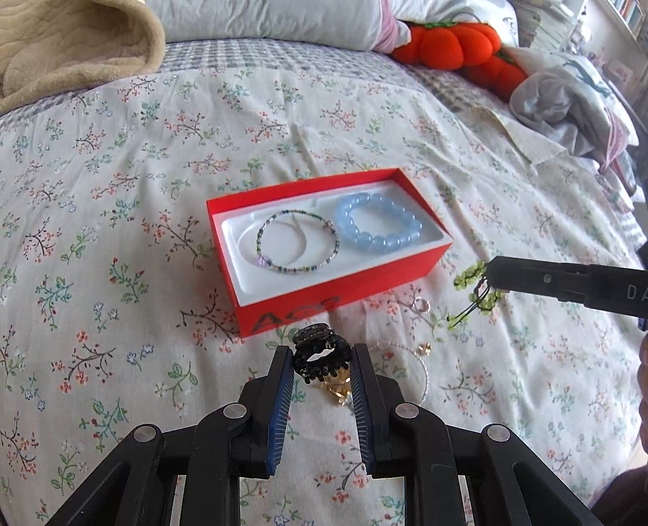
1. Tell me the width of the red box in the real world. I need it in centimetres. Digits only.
10.6
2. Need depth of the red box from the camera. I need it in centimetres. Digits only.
20.0
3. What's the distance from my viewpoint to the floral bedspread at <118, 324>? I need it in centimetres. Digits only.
19.2
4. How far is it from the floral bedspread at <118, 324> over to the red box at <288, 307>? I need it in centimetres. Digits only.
14.0
